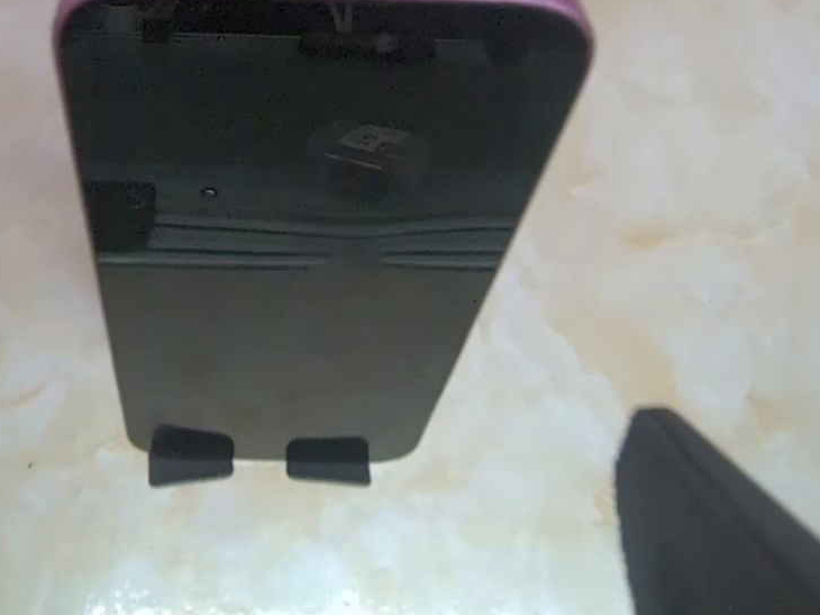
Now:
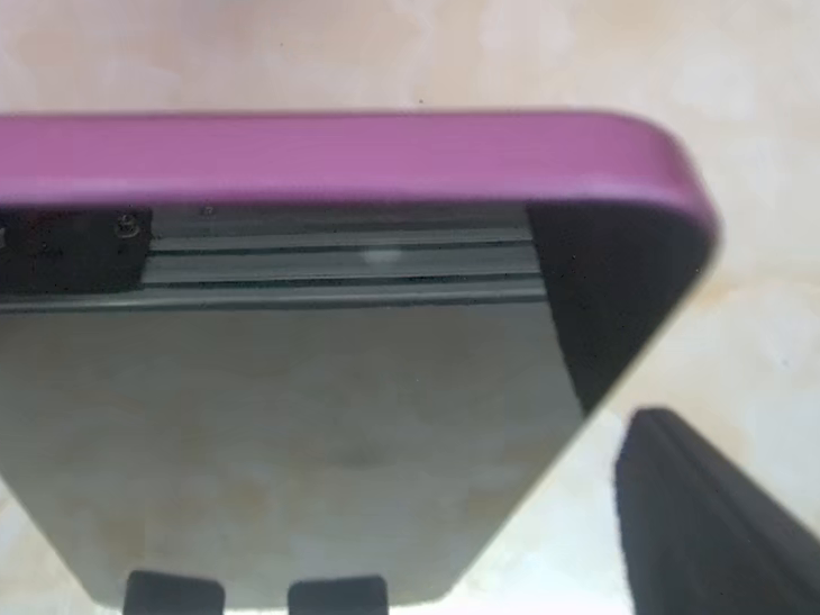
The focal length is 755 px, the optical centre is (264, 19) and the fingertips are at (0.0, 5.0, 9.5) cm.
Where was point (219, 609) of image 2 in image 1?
[229, 458]
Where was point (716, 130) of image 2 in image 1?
[659, 105]
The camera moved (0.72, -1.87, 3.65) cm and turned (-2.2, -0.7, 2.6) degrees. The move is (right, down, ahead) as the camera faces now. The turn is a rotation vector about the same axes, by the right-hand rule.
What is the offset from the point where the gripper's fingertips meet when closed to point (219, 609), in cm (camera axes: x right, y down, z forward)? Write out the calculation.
In image 1: (229, 458)
Lens distortion: small
Corrected for the turn = (229, 458) rotated by (2.2, 0.7, -2.6) degrees = (258, 421)
Disparity in y = 421 - 609 = -188 px
Pixels from centre = 421 - 19 = 402 px
Depth = (focal length * move down - pixels from centre * move ahead) / disparity = (755 * (-1.87) - 402 * 3.65) / (-188) = (-1411.85 - 1467.3) / (-188) = -2879.15 / (-188) = 15.3 cm
Right of the camera ~ -0.9 cm
Down from the camera ~ 11.2 cm
Offset = (right, down, depth) - fingertips = (-0.9, 11.2, 15.3) - (0.0, 5.0, 9.5) = (-0.9, 6.2, 5.8) cm
Would the fingertips close on that exact spot? no
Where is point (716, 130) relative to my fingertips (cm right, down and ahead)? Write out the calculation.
In image 1: (659, 105)
Lens distortion: small
Corrected for the turn = (659, 105) rotated by (2.2, 0.7, -2.6) degrees = (672, 58)
Disparity in y = 58 - 130 = -72 px
Pixels from centre = 58 - 19 = 39 px
Depth = (focal length * move down - pixels from centre * move ahead) / disparity = (755 * (-1.87) - 39 * 3.65) / (-72) = (-1411.85 - 142.35) / (-72) = -1554.2 / (-72) = 21.6 cm
Right of the camera ~ 13.0 cm
Down from the camera ~ 3.0 cm
Offset = (right, down, depth) - fingertips = (13.0, 3.0, 21.6) - (0.0, 5.0, 9.5) = (13.0, -2.0, 12.1) cm
Would the fingertips close on that exact spot? no
